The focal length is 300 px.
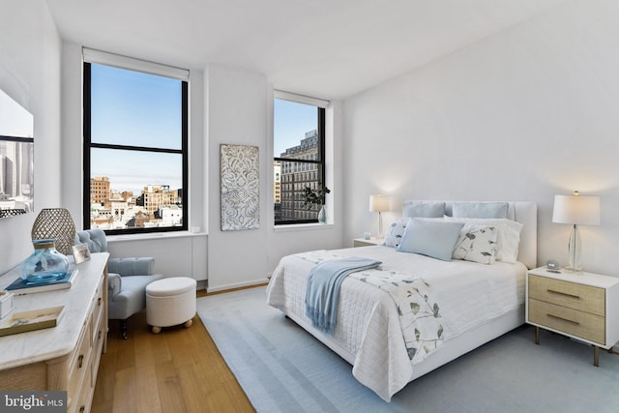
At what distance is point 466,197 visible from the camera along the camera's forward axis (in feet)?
11.1

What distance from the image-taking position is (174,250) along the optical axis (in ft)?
12.1

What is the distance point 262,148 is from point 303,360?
2.86 metres

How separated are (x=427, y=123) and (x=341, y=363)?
3018mm

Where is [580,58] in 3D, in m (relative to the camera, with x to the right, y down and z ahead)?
(2.32, -1.27, 2.56)

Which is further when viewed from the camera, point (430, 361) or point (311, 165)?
point (311, 165)

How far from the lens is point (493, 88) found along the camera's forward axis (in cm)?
316

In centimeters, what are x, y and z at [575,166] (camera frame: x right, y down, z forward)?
(232, -34, 260)

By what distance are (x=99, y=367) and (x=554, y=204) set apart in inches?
149

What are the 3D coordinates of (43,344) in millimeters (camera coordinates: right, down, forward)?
(-806, 418, 905)

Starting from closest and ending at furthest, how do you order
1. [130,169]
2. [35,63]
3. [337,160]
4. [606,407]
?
[606,407] → [35,63] → [130,169] → [337,160]

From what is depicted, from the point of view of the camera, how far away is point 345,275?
2.25 metres

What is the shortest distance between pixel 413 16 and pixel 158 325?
3.66 metres

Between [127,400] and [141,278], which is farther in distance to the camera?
[141,278]

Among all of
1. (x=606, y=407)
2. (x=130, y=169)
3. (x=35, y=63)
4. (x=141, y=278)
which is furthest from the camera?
(x=130, y=169)

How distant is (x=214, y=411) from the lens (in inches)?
68.8

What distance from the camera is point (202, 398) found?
1854 mm

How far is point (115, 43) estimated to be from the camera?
326cm

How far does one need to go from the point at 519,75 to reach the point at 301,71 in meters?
2.49

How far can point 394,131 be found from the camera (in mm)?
4273

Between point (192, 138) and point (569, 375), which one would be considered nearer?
point (569, 375)

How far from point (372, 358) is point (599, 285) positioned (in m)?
1.77

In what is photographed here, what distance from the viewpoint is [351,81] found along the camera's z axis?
4379mm
